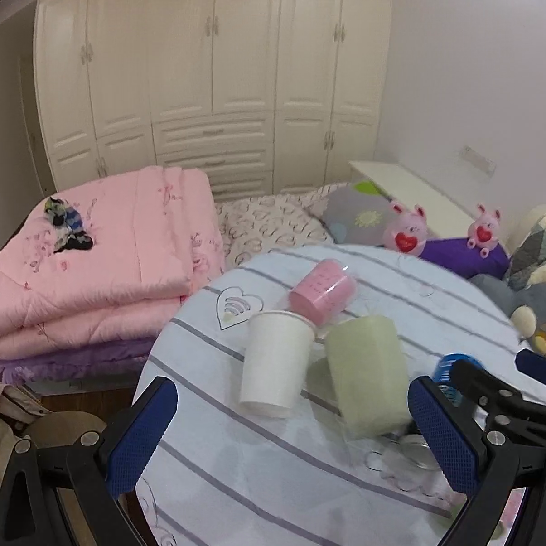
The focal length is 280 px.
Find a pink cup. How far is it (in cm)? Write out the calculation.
Position in the image: (323, 294)
Edge pixels: (305, 276), (340, 311)
Span in pixels = sqrt((340 - 305)^2 + (311 - 276)^2) = 49 px
Physical span ≈ 5.9 cm
Depth = focal length * physical span / span in pixels = 280 * 5.9 / 49 = 33.7 cm
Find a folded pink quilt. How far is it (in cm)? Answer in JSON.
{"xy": [106, 272], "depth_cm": 63.3}
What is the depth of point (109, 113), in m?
1.154
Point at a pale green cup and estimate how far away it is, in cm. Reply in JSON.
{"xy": [367, 376], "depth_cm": 23.3}
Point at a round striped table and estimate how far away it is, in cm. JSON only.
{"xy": [278, 498], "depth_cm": 20.0}
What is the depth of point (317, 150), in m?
1.776
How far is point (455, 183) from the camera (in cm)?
123.0
